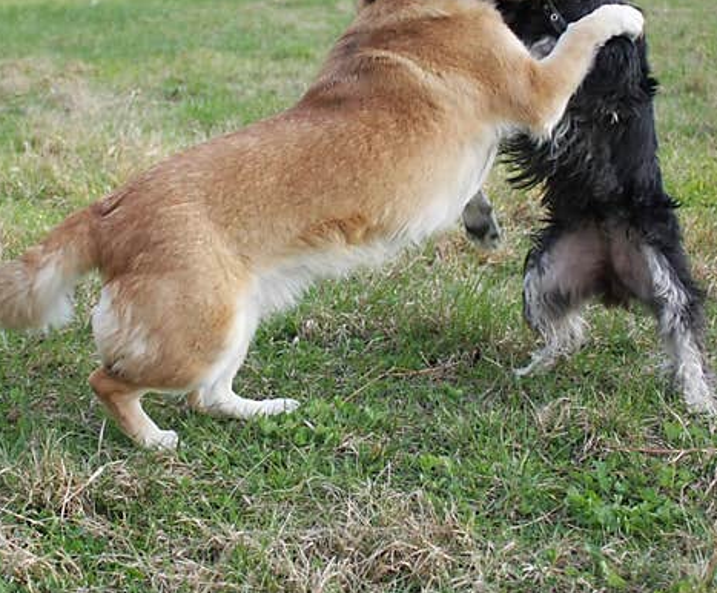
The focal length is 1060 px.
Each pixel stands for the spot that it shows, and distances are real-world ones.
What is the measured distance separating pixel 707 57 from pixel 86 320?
7891 millimetres

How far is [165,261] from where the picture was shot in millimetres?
3314

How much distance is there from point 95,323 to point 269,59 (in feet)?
27.4

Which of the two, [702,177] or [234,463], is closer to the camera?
[234,463]

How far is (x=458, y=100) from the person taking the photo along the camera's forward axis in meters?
3.77

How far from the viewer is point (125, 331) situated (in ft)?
11.1

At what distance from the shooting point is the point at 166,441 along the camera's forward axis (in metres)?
3.70

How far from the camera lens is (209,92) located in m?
9.66

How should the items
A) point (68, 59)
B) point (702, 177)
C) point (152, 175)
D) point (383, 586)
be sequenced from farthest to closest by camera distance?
point (68, 59)
point (702, 177)
point (152, 175)
point (383, 586)

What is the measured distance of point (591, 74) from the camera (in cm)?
410

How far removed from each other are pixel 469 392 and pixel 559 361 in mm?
461

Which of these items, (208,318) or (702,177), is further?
(702,177)

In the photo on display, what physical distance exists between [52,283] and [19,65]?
8.46 metres

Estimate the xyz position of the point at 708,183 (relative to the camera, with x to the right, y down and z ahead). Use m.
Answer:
(2.15, -0.69, 6.41)

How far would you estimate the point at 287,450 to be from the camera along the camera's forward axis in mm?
3702

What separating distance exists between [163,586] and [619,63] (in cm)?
255

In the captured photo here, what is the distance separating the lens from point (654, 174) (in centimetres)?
419

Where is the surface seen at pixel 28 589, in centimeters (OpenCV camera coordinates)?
(-89, 79, 297)

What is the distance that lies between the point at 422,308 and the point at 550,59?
128cm

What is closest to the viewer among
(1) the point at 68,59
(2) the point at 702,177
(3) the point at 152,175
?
(3) the point at 152,175

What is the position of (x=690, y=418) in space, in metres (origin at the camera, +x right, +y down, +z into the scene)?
(1.19, 0.44, 3.77)

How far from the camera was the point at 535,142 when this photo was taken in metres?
4.00

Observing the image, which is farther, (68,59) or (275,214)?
(68,59)
